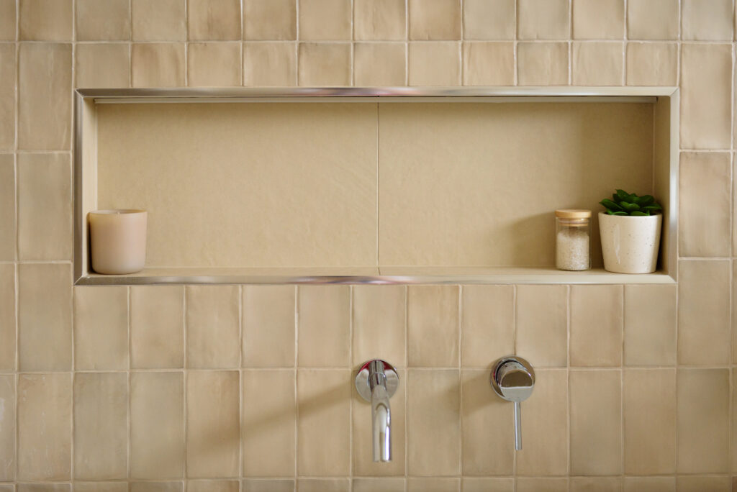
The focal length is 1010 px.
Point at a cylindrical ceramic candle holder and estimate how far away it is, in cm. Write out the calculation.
Pixel: (118, 241)
Edges: (116, 274), (119, 210)
Apparent size = sqrt((119 - 116)**2 + (274 - 210)**2) = 64 px
Real size ~ 8.1 cm
Distance from the camera = focal length * real size / apparent size = 1010 * 8.1 / 64 = 127.8 cm
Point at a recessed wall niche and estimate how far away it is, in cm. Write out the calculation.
Pixel: (371, 180)
Edges: (79, 184), (676, 175)
Apparent size = sqrt((676 - 79)**2 + (184 - 175)**2) = 597 px
Real size ~ 79.4 cm
Distance from the camera = focal length * real size / apparent size = 1010 * 79.4 / 597 = 134.3 cm
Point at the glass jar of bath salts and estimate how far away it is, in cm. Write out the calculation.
Pixel: (573, 239)
Edges: (573, 209), (573, 270)
Apparent size = 270 - 209 = 61 px
Real size ~ 7.8 cm
Distance from the camera = focal length * real size / apparent size = 1010 * 7.8 / 61 = 129.1 cm
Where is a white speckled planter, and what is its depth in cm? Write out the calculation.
Pixel: (630, 242)
Edges: (599, 228), (656, 254)
Apparent size = sqrt((656 - 599)**2 + (254 - 228)**2) = 63 px
Real size ~ 8.0 cm
Distance from the camera = focal length * real size / apparent size = 1010 * 8.0 / 63 = 128.3 cm
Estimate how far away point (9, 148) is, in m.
1.25
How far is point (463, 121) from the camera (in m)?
1.34
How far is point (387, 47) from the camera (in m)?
1.25
